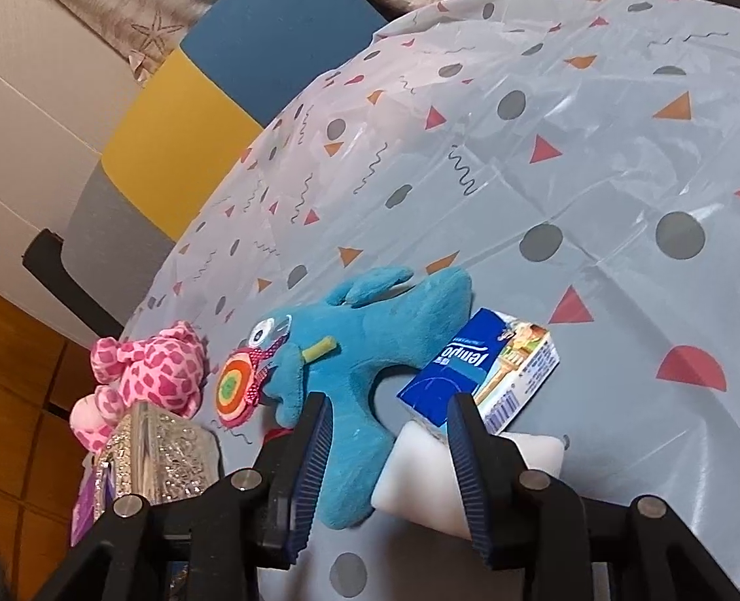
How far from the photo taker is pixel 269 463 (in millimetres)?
87

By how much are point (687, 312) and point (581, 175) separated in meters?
0.13

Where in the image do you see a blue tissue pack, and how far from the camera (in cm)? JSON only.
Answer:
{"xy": [483, 369], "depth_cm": 18.6}

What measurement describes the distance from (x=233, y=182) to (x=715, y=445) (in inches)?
32.23

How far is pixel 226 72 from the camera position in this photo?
2.479ft

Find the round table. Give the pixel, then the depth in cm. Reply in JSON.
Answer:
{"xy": [693, 134], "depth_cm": 18.4}

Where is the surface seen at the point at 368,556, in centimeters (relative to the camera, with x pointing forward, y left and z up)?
(20.8, 0.3, -15.5)

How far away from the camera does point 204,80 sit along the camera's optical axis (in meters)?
0.76

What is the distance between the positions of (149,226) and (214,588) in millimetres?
1055

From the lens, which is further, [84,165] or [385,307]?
[84,165]

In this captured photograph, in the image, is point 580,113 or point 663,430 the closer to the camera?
point 663,430

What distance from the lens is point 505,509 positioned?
0.07 meters

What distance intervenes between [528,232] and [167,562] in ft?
0.85

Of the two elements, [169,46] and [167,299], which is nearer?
[167,299]

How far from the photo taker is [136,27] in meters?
0.75

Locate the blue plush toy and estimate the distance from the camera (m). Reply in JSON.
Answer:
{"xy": [379, 337], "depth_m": 0.239}

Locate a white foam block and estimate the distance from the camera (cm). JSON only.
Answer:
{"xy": [424, 480], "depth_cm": 19.2}

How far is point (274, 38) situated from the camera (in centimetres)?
72.6

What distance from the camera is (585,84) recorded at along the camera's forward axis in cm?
26.8

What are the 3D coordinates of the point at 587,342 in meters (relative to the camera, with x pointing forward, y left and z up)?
(0.189, -0.114, -0.022)

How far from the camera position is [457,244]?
0.954ft
